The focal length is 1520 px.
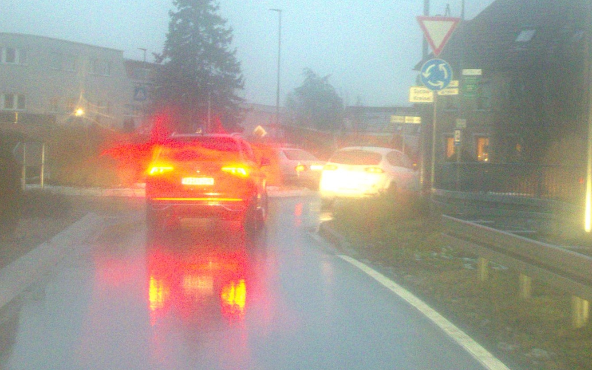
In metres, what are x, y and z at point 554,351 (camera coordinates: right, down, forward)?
(1.88, 1.20, 11.07)

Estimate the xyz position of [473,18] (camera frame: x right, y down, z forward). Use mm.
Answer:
(3219, -2995, 27502)

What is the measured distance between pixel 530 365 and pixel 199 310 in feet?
47.6

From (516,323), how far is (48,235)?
997 cm

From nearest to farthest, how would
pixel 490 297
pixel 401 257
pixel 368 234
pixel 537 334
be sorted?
pixel 537 334
pixel 490 297
pixel 401 257
pixel 368 234

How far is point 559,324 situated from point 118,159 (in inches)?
990

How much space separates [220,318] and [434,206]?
5.23 m

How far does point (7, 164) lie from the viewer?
1960 cm

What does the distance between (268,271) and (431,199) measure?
4.55 m

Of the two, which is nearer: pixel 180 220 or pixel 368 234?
pixel 368 234

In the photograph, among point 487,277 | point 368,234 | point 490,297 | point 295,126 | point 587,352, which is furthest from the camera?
point 295,126

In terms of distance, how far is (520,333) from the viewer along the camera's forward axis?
476 inches

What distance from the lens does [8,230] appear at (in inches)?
778

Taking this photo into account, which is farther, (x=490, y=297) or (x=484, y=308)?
(x=490, y=297)

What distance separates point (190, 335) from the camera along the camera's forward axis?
24.4 meters

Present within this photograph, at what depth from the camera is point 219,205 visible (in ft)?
79.9

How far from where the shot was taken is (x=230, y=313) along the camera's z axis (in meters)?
24.4

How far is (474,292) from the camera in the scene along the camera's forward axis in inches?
622

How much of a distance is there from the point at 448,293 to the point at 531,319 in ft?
7.66

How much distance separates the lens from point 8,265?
16.9m

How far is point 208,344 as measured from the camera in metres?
24.3

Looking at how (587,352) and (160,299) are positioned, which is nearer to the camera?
(587,352)

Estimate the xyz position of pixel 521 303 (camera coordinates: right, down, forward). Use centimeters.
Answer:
(214, 112, 1443)
